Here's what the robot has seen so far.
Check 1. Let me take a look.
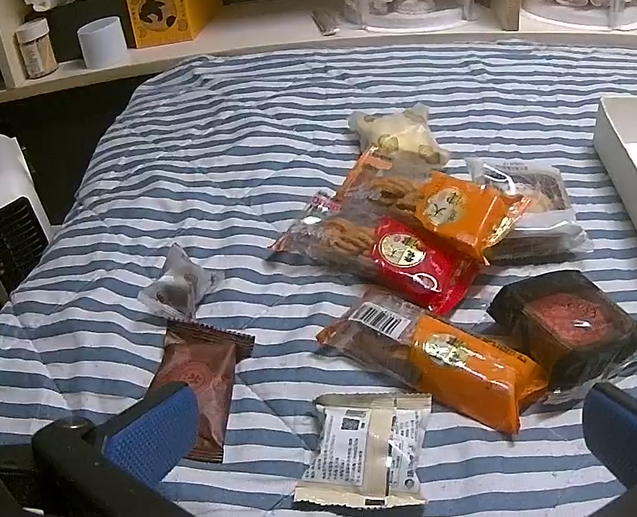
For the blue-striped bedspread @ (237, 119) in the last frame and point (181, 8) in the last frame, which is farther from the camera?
point (181, 8) in the last frame
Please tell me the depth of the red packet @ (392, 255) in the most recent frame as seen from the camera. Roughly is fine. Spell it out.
three hundred seventy-five millimetres
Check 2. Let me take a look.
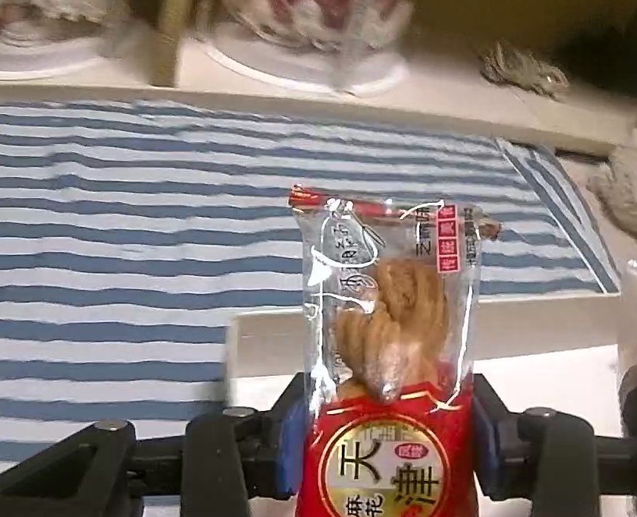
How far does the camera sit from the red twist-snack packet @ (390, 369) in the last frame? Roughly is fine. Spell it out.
one hundred twenty-one millimetres
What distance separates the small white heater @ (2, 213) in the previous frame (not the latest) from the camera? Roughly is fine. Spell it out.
five hundred ninety-six millimetres
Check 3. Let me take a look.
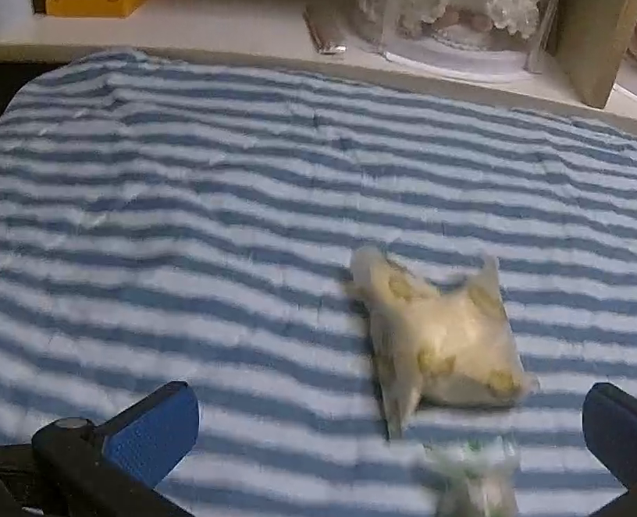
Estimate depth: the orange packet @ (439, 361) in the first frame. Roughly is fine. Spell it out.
three hundred eleven millimetres
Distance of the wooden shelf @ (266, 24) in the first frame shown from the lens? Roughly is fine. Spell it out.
seven hundred seventy-five millimetres
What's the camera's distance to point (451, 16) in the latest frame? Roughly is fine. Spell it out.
four hundred thirty-seven millimetres
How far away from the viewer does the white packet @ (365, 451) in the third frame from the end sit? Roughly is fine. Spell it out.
two hundred seventy-eight millimetres
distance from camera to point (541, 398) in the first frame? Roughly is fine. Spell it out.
three hundred seven millimetres
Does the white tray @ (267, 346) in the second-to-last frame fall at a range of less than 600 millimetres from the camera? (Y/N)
Y
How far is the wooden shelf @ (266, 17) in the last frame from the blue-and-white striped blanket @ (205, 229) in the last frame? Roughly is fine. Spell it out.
two hundred ninety-four millimetres
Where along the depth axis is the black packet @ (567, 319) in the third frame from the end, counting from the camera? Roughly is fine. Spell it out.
three hundred twenty-three millimetres
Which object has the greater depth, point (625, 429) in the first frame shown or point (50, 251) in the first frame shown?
point (50, 251) in the first frame shown
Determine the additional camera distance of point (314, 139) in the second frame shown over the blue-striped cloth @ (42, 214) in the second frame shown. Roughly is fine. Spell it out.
one hundred twenty-two millimetres
